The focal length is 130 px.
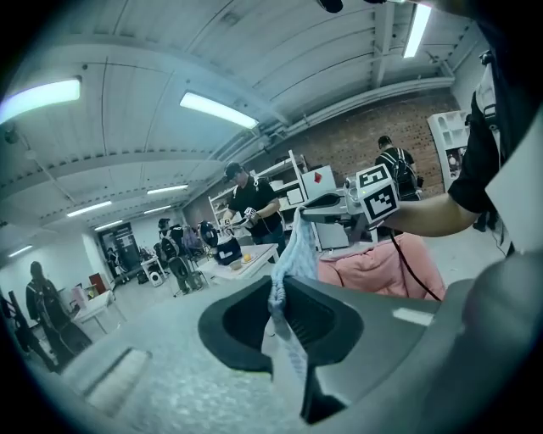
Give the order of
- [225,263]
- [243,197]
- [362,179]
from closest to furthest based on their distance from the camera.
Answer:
[362,179] → [225,263] → [243,197]

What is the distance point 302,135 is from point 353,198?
302.6 centimetres

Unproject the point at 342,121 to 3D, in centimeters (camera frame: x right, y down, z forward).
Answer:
(140.9, -187.3, 215.9)

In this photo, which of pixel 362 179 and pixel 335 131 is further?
pixel 335 131

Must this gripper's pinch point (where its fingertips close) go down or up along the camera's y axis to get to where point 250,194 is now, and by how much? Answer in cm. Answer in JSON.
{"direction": "up", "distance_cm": 24.6}

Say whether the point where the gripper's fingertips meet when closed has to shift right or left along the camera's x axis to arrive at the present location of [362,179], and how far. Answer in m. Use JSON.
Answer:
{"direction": "right", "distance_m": 0.164}

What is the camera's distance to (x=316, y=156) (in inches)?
103.56

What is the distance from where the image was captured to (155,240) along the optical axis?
403.7cm

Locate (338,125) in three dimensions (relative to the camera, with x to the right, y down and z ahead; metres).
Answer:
(1.346, -1.813, 2.215)

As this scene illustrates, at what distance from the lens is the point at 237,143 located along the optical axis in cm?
265.4

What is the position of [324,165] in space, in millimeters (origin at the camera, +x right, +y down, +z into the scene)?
(1087, -999, 2596)

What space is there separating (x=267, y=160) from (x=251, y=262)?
2819 mm

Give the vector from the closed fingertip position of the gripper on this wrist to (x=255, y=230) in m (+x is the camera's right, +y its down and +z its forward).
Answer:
(-0.227, 0.175, 1.383)

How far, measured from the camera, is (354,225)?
0.771ft

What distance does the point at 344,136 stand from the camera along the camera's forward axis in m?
2.22

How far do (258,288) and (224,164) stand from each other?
384.5 cm

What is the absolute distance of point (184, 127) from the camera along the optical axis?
172.4cm

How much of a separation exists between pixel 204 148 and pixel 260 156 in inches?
58.01

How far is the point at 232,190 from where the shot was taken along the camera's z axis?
3245 mm

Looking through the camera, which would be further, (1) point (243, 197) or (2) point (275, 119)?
(2) point (275, 119)

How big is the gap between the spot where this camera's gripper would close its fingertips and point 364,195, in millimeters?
181

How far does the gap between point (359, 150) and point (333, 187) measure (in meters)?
1.08

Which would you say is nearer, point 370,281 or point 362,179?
point 362,179

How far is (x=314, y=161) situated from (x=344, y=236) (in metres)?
1.72

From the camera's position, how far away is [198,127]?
1892 mm

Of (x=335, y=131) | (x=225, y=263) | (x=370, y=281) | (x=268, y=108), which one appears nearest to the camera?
(x=370, y=281)

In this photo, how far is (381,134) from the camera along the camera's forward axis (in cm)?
183.9
